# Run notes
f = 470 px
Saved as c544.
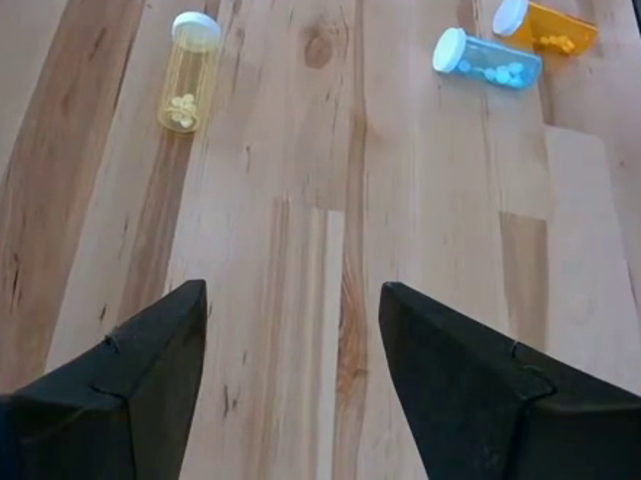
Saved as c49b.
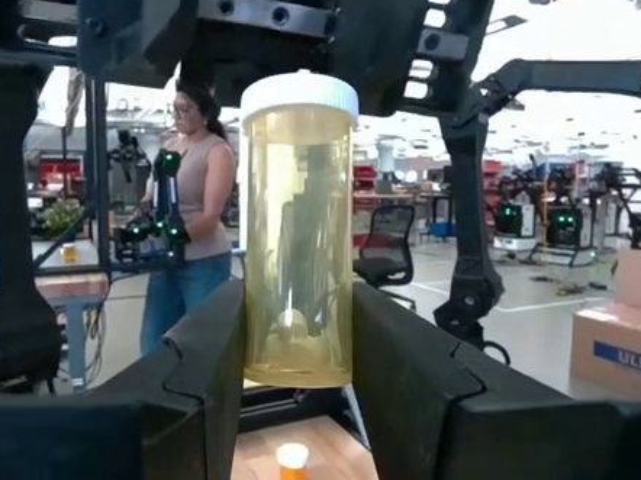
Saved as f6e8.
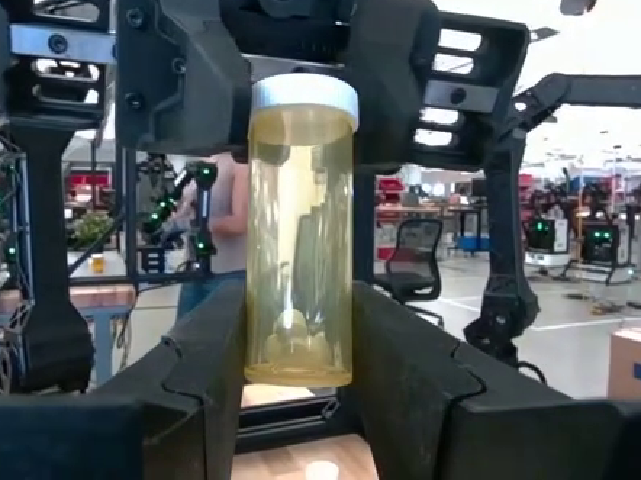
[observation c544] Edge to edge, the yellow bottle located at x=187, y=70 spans 0.028 m.
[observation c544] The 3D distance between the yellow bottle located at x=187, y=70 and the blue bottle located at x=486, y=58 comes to 0.186 m.
